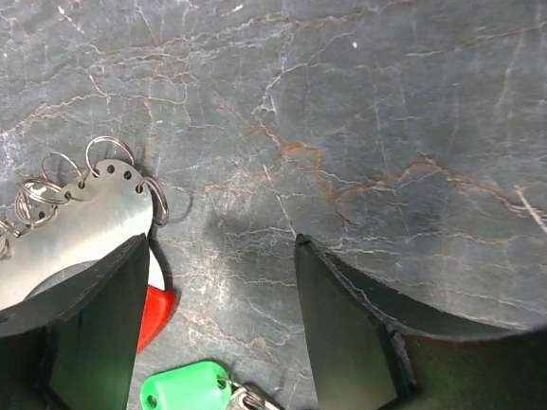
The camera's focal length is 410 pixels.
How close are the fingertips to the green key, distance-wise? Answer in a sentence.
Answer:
Measured from the fingertips, the green key is 8.0 cm away.
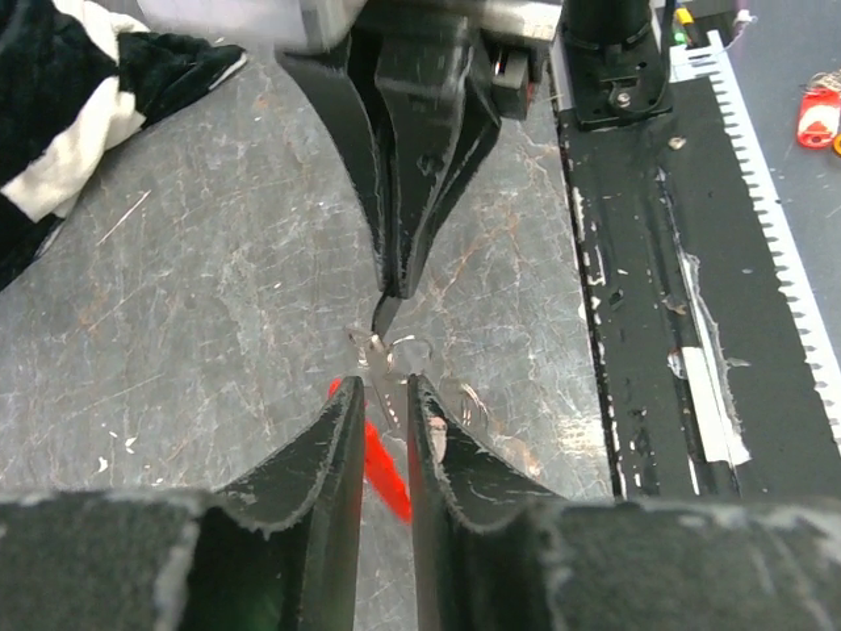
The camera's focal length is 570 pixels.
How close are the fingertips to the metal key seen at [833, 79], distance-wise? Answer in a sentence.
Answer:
Measured from the fingertips, the metal key seen at [833, 79] is 44.4 cm away.
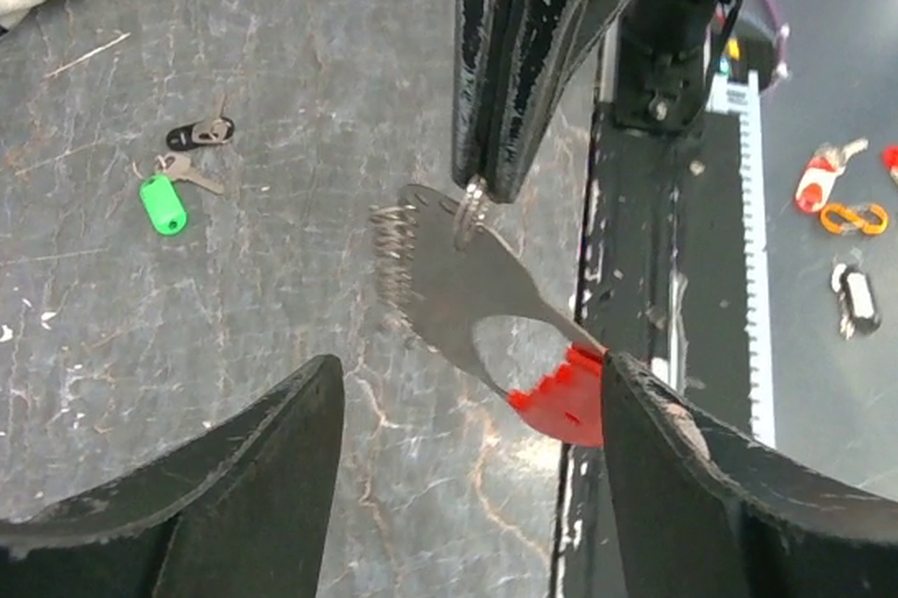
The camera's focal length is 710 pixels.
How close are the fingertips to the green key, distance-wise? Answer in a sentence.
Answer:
Measured from the fingertips, the green key is 40.2 cm away.
